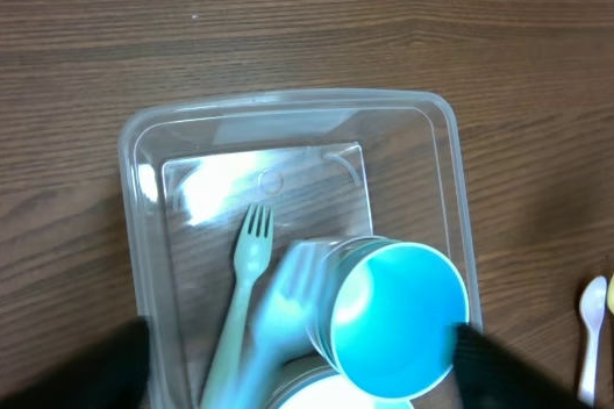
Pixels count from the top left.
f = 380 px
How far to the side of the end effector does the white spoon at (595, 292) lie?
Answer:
29.6 cm to the right
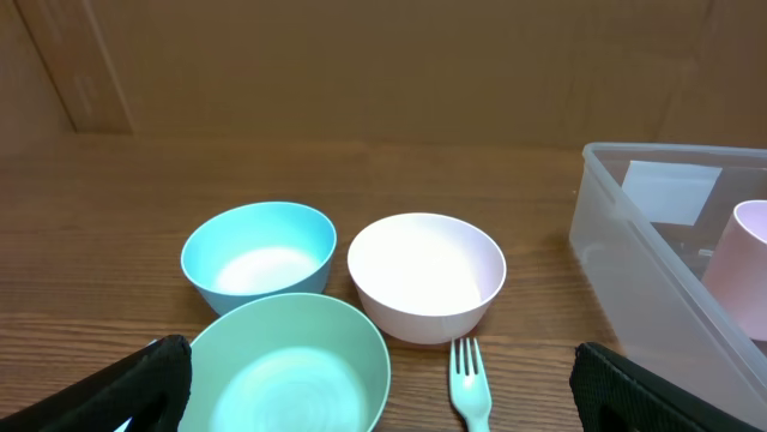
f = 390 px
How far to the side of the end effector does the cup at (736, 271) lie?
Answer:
24.9 cm to the right
